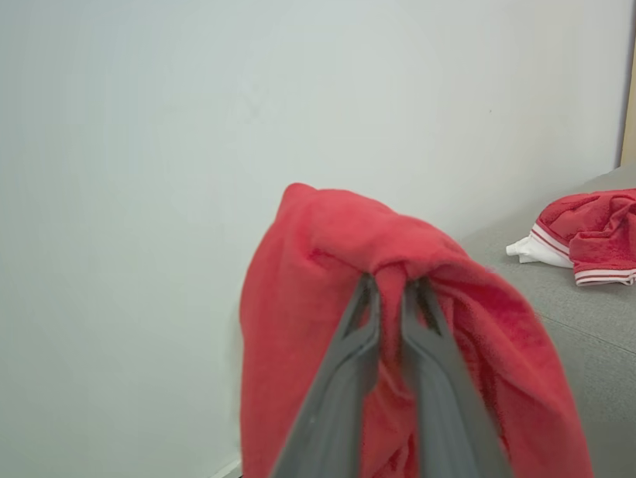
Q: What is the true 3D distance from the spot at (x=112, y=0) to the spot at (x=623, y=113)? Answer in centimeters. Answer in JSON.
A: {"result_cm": 140.8}
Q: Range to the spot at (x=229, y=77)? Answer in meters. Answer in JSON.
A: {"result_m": 0.505}
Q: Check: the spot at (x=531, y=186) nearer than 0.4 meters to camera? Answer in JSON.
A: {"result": false}
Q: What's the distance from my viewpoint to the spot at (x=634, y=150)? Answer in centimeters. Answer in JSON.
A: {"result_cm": 105.2}
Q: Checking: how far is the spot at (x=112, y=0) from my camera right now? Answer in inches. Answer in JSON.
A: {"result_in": 16.9}
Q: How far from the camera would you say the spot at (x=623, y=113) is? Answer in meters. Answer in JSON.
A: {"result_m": 1.128}
